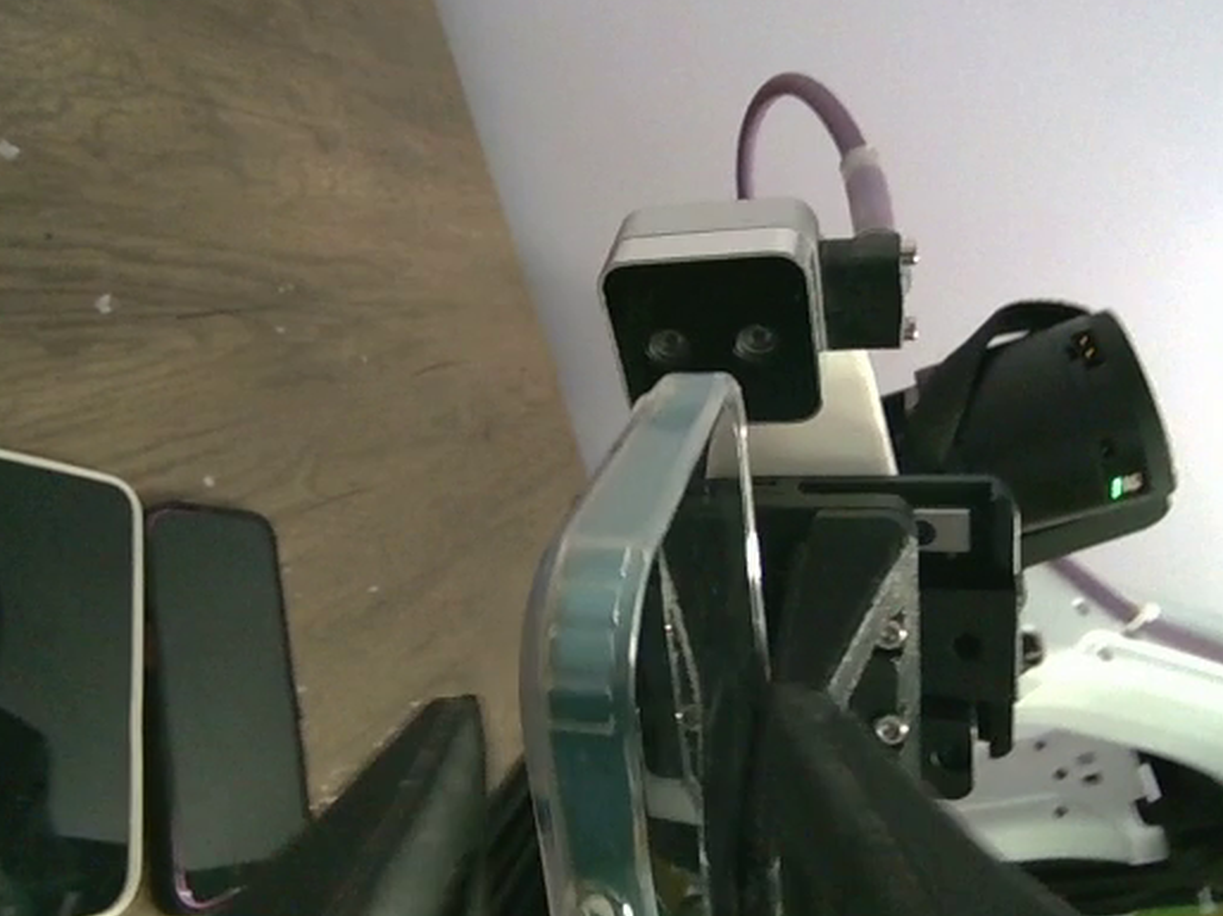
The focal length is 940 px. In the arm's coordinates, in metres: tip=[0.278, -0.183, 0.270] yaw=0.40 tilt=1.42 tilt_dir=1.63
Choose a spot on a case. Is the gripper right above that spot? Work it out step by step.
Case: at (626, 638)
Going straight down, the gripper lands: left of the picture
Gap right in the picture ≈ -0.016 m (as if seen from straight overhead; perspective puts the point's pixel right of the landing spot)
Gap up in the picture ≈ 0.003 m
Picture right, in the arm's axes = (cos(yaw), sin(yaw)) = (cos(0.40), sin(0.40)) = (0.921, 0.389)
Picture up, in the arm's axes = (-sin(yaw), cos(yaw)) = (-0.389, 0.921)
Move = gap right × picture right + gap up × picture up = -0.016 × (0.921, 0.389) + 0.003 × (-0.389, 0.921) = (-0.016, -0.003) m
Goal = tip + move = (0.278, -0.183) + (-0.016, -0.003) = (0.262, -0.186) m
Distance to move = √((-0.016)² + (-0.003)²) = 0.016 m
Lined up (within 0.02 m)? 0.016 < 0.02, so yes
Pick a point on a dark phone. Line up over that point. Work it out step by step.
Dark phone: at (222, 698)
Going straight down, the gripper lands: left of the picture
Gap right in the picture ≈ 0.161 m
Gap up in the picture ≈ 0.129 m
Picture right, in the arm's axes = (cos(yaw), sin(yaw)) = (cos(0.40), sin(0.40)) = (0.921, 0.389)
Picture up, in the arm's axes = (-sin(yaw), cos(yaw)) = (-0.389, 0.921)
Move = gap right × picture right + gap up × picture up = 0.161 × (0.921, 0.389) + 0.129 × (-0.389, 0.921) = (0.098, 0.181) m
Goal = tip + move = (0.278, -0.183) + (0.098, 0.181) = (0.376, -0.002) m
Distance to move = √(0.098² + 0.181²) = 0.206 m
Lined up before the move (within 0.02 m)? 0.206 ≥ 0.02, so no
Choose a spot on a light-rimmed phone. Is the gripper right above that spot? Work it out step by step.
Light-rimmed phone: at (15, 698)
Going straight down, the gripper lands: left of the picture
Gap right in the picture ≈ 0.083 m
Gap up in the picture ≈ 0.094 m
Picture right, in the arm's axes = (cos(yaw), sin(yaw)) = (cos(0.40), sin(0.40)) = (0.921, 0.389)
Picture up, in the arm's axes = (-sin(yaw), cos(yaw)) = (-0.389, 0.921)
Move = gap right × picture right + gap up × picture up = 0.083 × (0.921, 0.389) + 0.094 × (-0.389, 0.921) = (0.040, 0.119) m
Goal = tip + move = (0.278, -0.183) + (0.040, 0.119) = (0.318, -0.064) m
Distance to move = √(0.040² + 0.119²) = 0.126 m
Lined up (within 0.02 m)? 0.126 ≥ 0.02, so no
